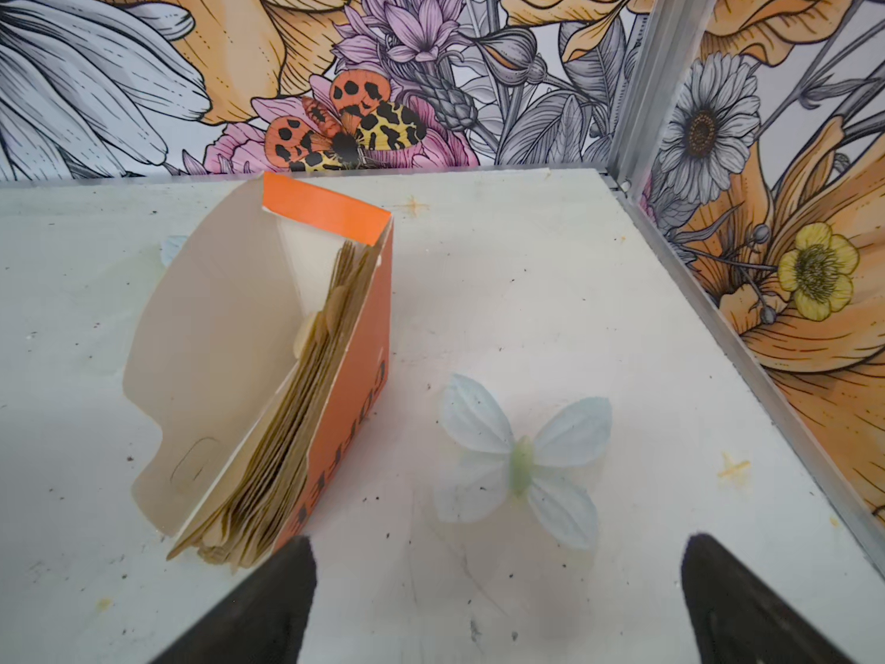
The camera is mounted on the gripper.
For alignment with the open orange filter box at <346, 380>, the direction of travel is left.
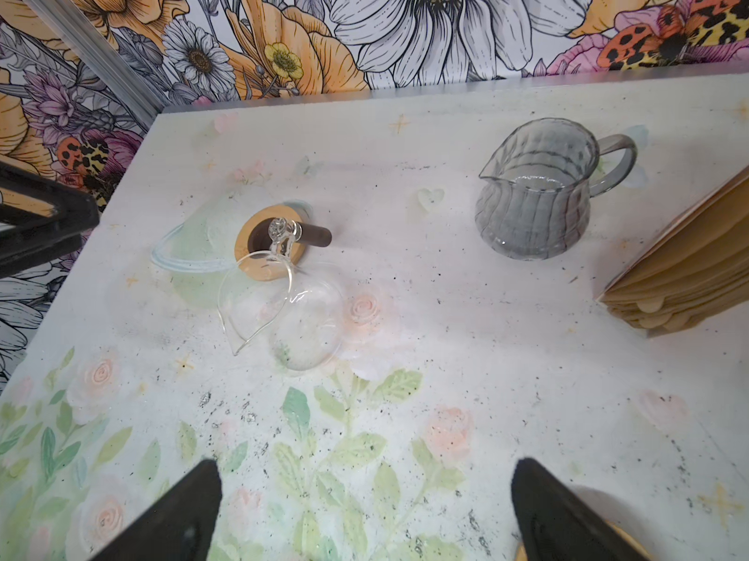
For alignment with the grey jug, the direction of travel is right.
